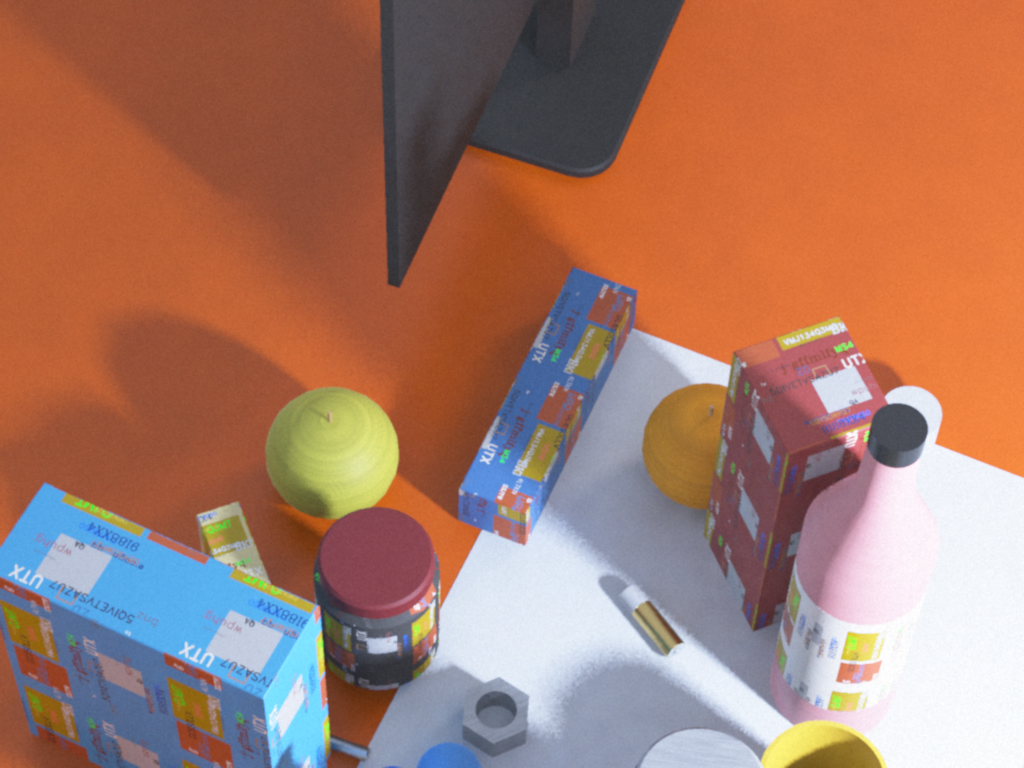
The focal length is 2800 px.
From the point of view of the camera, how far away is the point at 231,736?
1.540 metres

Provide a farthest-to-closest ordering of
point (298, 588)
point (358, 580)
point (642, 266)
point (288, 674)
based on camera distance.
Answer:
point (642, 266) → point (298, 588) → point (358, 580) → point (288, 674)

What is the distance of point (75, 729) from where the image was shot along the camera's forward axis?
164.6 centimetres

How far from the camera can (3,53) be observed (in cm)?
196.6

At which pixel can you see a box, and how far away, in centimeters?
(547, 406), 177.0 centimeters

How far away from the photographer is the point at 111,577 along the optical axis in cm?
151.3

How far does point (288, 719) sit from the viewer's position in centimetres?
154.1

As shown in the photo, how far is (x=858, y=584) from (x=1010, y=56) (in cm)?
58.7

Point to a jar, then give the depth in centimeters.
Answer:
(378, 598), 162.1 centimeters

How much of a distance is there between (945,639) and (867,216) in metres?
0.323

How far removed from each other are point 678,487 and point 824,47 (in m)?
0.409

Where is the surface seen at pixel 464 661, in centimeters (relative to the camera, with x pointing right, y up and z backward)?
(-2.9, -17.0, -171.9)

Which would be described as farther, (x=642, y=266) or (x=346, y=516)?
(x=642, y=266)

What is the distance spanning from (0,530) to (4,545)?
0.243 m

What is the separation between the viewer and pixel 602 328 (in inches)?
70.97

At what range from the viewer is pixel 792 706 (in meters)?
1.684

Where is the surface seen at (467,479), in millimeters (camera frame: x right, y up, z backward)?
(-28, -59, -1740)

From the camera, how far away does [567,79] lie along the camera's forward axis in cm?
195.2

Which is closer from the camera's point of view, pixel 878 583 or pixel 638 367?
pixel 878 583
